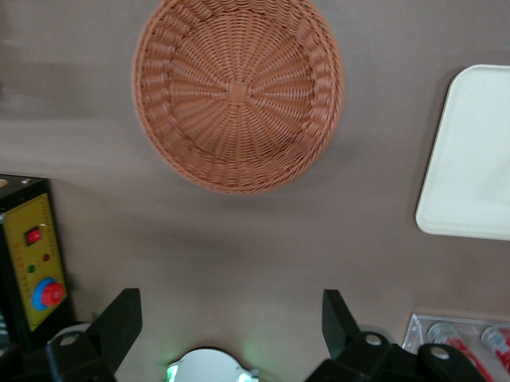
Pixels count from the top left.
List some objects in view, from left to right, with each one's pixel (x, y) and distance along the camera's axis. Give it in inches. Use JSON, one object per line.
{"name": "black yellow control box", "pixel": [35, 303], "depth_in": 21.3}
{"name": "round wicker basket", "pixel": [237, 96], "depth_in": 18.4}
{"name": "red soda can", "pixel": [441, 333], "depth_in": 22.8}
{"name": "white plastic tray", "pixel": [466, 190], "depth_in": 19.7}

